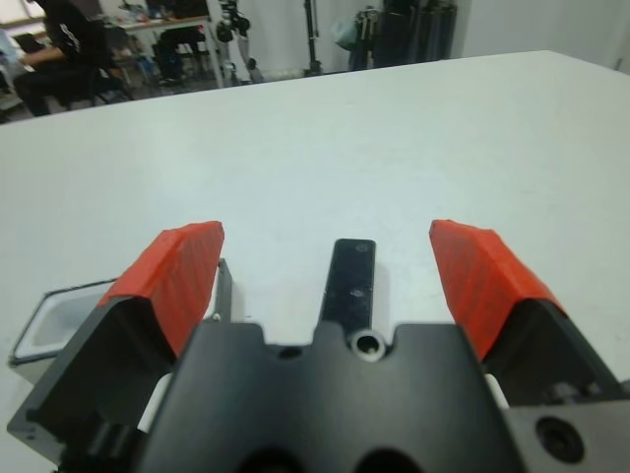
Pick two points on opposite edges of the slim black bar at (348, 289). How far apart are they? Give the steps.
True size ≈ 2.6 cm
Edge pixels: (326, 285), (373, 294)
Apparent size = √((373 − 326)² + (294 − 285)²) = 48 px
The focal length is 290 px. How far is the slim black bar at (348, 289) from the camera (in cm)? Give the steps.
Distance = focal length × true size / apparent size = 290 × 2.6 / 48 = 15.7 cm
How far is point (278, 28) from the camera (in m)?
2.967
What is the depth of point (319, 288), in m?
0.185
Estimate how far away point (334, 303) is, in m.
0.154
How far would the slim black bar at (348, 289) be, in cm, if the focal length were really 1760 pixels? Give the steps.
Distance = focal length × true size / apparent size = 1760 × 2.6 / 48 = 95.3 cm
